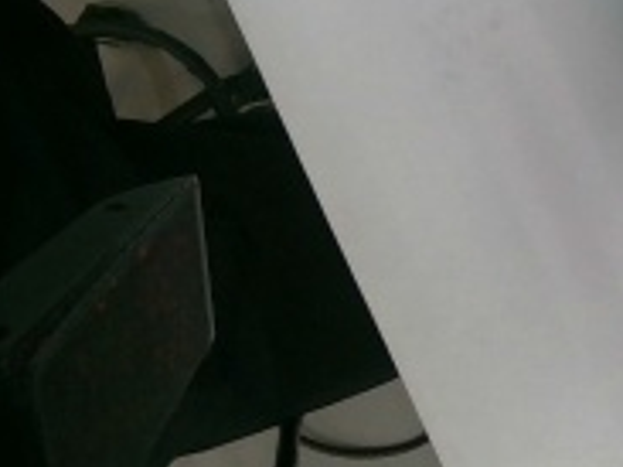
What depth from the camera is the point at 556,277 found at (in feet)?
0.838

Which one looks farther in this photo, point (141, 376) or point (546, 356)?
point (546, 356)

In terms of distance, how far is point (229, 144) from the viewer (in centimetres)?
42.8

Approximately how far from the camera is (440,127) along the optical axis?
0.855ft

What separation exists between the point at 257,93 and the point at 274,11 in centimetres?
65.4

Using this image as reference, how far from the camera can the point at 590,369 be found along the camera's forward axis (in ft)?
0.838

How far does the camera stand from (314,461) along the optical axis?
0.983 m

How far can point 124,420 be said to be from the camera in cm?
8.3

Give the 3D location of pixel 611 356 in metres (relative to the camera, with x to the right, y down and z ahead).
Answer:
(0.106, 0.044, 0.253)

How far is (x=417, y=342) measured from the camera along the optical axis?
10.69 inches

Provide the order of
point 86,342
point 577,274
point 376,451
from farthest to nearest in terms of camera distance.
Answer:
point 376,451
point 577,274
point 86,342

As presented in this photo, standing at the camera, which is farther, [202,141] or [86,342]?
[202,141]

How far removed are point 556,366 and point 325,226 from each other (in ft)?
0.579

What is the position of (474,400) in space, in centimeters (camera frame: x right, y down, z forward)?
(6.0, 6.0, 26.8)

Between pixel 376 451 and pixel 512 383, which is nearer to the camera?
pixel 512 383

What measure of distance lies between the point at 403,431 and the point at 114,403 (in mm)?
903

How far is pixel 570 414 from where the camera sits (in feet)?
0.850

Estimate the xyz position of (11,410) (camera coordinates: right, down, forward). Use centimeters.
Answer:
(-2.3, 1.4, 6.7)

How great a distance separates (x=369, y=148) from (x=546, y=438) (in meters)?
0.122

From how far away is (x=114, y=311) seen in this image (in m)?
0.080

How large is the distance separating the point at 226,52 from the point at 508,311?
76.5 centimetres

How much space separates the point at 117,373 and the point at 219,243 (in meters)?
0.324

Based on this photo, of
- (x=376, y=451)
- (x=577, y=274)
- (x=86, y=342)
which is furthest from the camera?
(x=376, y=451)
